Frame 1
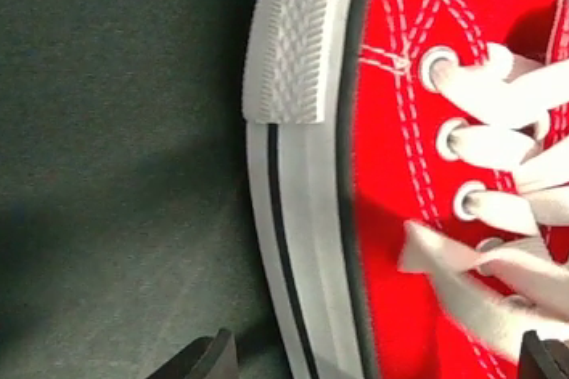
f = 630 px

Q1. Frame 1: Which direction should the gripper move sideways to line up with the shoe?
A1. right

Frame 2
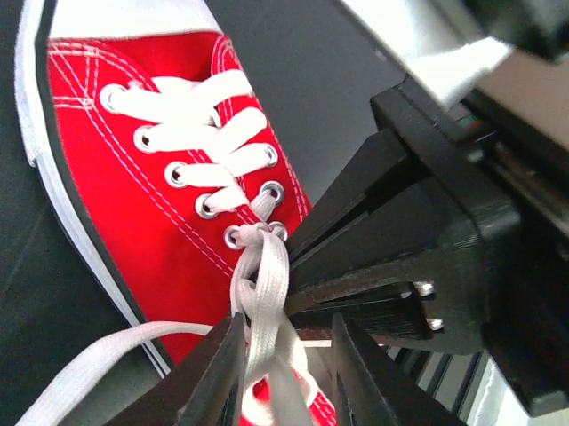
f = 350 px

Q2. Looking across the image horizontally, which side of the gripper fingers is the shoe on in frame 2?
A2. left

